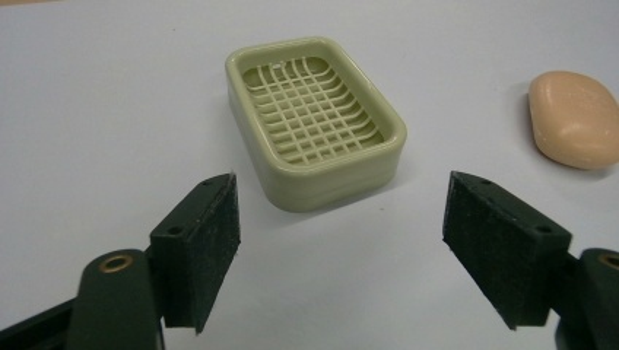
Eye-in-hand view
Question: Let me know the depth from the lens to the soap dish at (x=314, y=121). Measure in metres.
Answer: ~0.200 metres

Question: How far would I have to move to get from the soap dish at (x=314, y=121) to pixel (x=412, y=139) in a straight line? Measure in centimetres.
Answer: ~7.1 centimetres

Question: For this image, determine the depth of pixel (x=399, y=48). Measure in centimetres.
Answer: ~28.9 centimetres

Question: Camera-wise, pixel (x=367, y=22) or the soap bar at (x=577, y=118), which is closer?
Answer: The soap bar at (x=577, y=118)

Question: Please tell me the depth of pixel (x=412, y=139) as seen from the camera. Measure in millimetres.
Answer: ~219 millimetres

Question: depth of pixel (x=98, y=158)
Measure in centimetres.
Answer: ~19.6 centimetres

